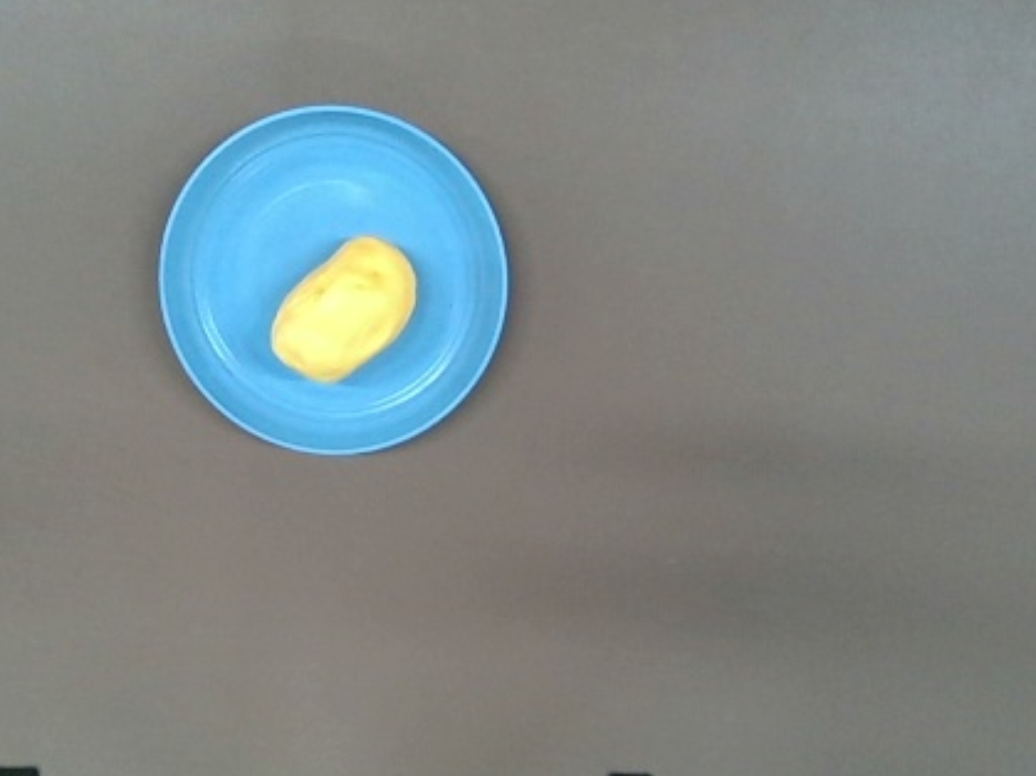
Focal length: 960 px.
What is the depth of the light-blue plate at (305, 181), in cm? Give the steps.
Actual size ≈ 19.7 cm
Edge pixels: (333, 107), (333, 453)
Apparent size = 453 − 107 = 346 px
Depth = focal length × actual size / apparent size = 960 × 19.7 / 346 = 54.7 cm
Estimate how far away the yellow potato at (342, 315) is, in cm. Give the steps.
Actual size ≈ 8.8 cm
Edge pixels: (291, 367), (403, 255)
Apparent size = √((403 − 291)² + (367 − 255)²) = 158 px
Depth = focal length × actual size / apparent size = 960 × 8.8 / 158 = 53.5 cm
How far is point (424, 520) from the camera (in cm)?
60.8
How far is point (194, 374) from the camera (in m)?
0.564
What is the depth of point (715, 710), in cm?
64.3
